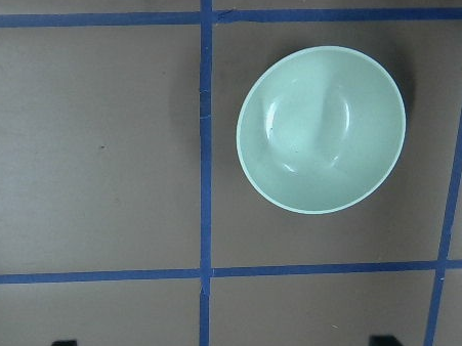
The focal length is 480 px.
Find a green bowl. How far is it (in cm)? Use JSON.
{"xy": [321, 130], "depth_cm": 42.9}
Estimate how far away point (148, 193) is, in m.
0.446
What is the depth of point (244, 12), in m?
0.401
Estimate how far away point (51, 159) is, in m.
0.432
